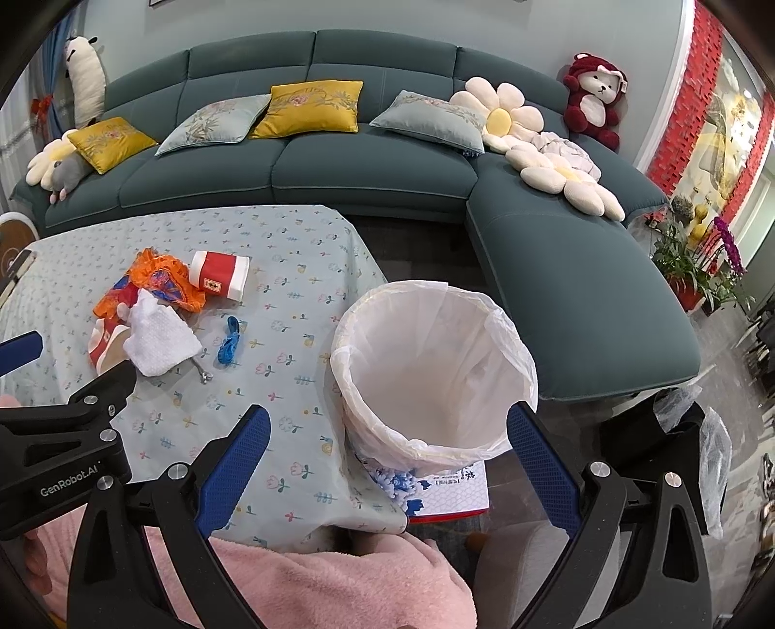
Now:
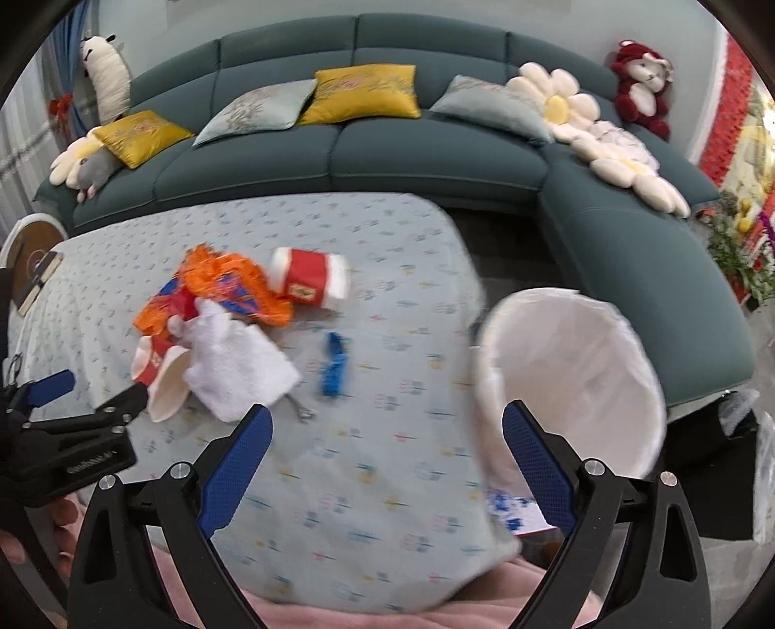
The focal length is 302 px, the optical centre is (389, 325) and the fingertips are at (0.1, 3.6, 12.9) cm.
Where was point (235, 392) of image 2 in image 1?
[154, 354]
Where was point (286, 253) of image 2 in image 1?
[202, 255]
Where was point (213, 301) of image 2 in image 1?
[147, 290]
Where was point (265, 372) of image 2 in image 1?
[176, 341]
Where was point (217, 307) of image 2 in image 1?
[148, 294]
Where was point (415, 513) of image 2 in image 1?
[278, 458]
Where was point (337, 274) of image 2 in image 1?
[240, 271]
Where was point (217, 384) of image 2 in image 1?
[143, 348]
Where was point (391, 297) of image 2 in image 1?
[284, 290]
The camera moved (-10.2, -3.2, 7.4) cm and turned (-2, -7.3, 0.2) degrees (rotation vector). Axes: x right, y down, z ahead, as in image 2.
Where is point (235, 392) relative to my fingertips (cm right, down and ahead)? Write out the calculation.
In image 1: (154, 354)
Lens distortion: large, but it has little effect on this depth
Without the rotation = (154, 354) rotated by (2, 7.3, -0.2) degrees = (211, 342)
Parallax in y = 342 - 392 = -50 px
Pixels from centre = 342 - 325 = 17 px
Depth = (focal length * move down - pixels from centre * move ahead) / parallax = (302 * (-3.2) - 17 * 7.4) / (-50) = (-966.4 - 125.8) / (-50) = -1092.2 / (-50) = 21.8 cm
Right of the camera ~ -12.5 cm
Down from the camera ~ 5.4 cm
From the fingertips = (right, down, depth) - fingertips = (-12.5, 5.4, 21.8) - (0.1, 3.6, 12.9) = (-12.6, 1.8, 8.9) cm
Is that point where the fingertips would close? no
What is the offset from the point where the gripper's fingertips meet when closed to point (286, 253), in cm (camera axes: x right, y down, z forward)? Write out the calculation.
In image 1: (202, 255)
Lens distortion: too large to triangulate
Depth by eye ~ 31.3 cm
Right of the camera ~ -11.4 cm
Down from the camera ~ -8.0 cm
From the fingertips = (right, down, depth) - fingertips = (-11.4, -8.0, 31.3) - (0.1, 3.6, 12.9) = (-11.5, -11.6, 18.4) cm
Is that point where the fingertips would close? no
